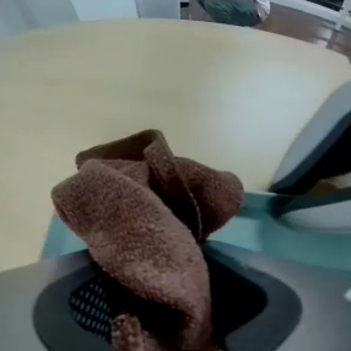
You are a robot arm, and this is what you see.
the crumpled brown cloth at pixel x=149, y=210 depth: 0.086m
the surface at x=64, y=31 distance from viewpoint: 0.237m
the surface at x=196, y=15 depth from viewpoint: 1.624m
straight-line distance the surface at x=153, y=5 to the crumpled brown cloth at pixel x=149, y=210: 1.577m
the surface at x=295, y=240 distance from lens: 0.117m
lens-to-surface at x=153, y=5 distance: 1.021m
